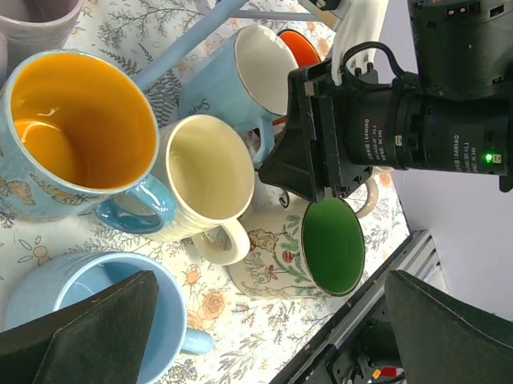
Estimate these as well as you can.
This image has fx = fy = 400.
Which direction, right or left, would a robot push the blue-handled mug near column 64, row 153 to get it to the light blue mug near column 235, row 91? Return JSON.
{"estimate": "right"}
From the camera's perspective, does the hand sit right or left of the floral mug near column 302, row 263? Return JSON.
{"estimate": "left"}
With the blue-handled mug near column 64, row 153 as the reference, is the floral mug near column 302, row 263 down or up on screen? Return JSON.
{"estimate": "down"}
Looking at the frame, which way is the light blue mug near column 235, row 91 from the blue-handled mug near column 64, row 153, up or down? Return JSON.
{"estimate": "up"}
